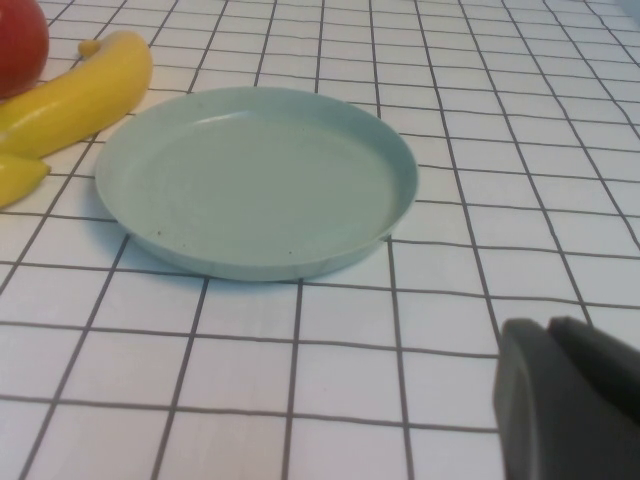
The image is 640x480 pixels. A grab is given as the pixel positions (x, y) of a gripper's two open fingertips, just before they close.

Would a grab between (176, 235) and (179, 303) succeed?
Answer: No

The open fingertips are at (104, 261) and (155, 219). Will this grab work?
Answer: Yes

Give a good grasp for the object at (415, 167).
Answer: [[373, 181], [431, 181]]

